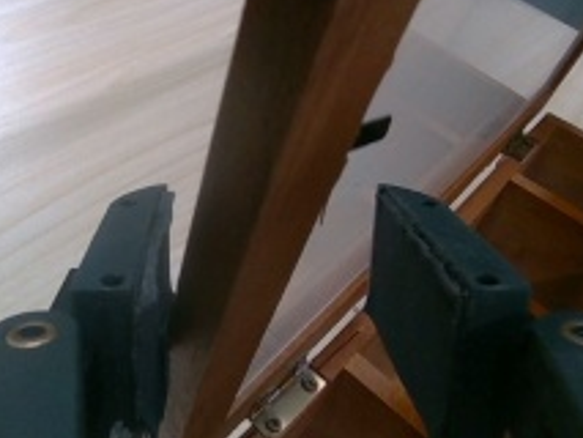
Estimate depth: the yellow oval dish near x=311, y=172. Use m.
Yellow oval dish not visible.
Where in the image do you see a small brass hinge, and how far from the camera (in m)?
x=286, y=403, 0.16 m
